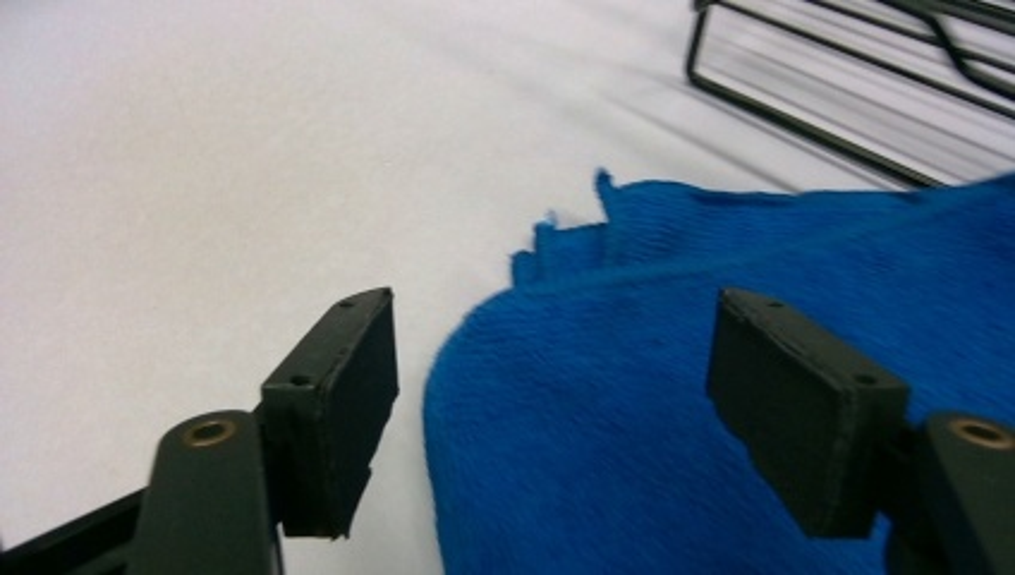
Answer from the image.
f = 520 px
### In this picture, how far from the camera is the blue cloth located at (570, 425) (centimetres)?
12.0

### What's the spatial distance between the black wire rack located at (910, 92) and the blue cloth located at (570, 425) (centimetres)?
18.5

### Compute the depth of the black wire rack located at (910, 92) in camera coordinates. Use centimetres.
19.1

